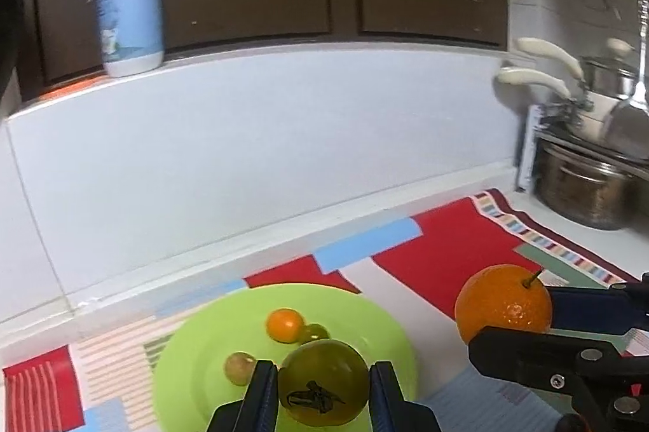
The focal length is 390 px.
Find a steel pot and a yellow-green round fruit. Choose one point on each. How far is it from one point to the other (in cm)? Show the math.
Steel pot: pixel (594, 192), depth ≈ 49.9 cm
Yellow-green round fruit: pixel (325, 379), depth ≈ 11.6 cm
Gap across the image ≈ 45.6 cm
Depth gap = 49.9 − 11.6 = 38.3 cm
Total distance = √(gap across the image² + depth gap²) = √(45.6² + 38.3²) = 59.6 cm
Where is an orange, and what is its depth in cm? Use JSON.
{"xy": [505, 296], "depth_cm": 13.4}
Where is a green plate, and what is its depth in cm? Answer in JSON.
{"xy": [191, 385], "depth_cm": 30.2}
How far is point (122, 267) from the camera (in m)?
0.355
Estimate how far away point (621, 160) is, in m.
0.446
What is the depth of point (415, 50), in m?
0.415
